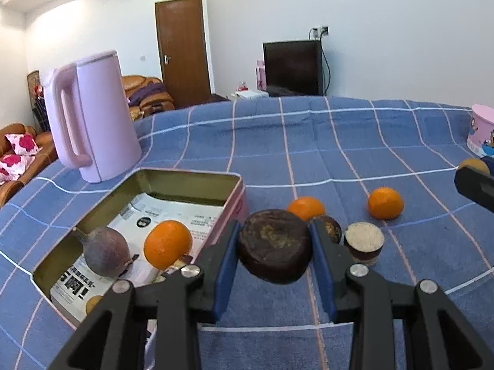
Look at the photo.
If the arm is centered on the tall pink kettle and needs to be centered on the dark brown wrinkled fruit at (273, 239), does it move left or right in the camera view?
right

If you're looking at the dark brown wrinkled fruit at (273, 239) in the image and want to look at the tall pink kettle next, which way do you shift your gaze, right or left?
left

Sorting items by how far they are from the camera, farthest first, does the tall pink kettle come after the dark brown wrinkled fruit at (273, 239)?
no

